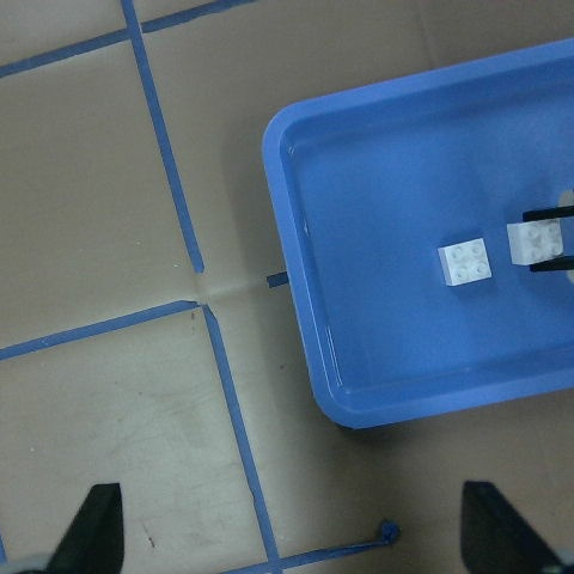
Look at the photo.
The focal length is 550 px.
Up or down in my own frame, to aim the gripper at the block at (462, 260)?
For pointing at the block at (462, 260), the required vertical shift in the gripper's own frame is up.

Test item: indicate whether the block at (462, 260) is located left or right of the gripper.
From the hand's current position, the block at (462, 260) is to the right.

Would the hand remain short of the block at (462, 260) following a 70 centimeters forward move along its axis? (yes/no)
No

